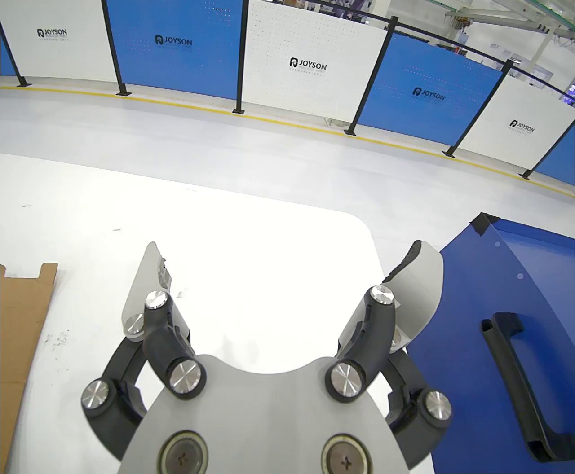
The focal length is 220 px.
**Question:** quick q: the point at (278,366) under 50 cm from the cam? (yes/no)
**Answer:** yes

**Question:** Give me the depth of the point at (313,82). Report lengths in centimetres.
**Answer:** Roughly 212.1 cm from the viewpoint.

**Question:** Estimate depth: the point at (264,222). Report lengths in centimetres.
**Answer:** Roughly 39.5 cm from the viewpoint.

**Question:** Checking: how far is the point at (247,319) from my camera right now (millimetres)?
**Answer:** I'd say 275 mm.

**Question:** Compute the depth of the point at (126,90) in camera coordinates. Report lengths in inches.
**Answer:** Around 87.0 in.

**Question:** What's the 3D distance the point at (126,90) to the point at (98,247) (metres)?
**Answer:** Roughly 2.740 m.

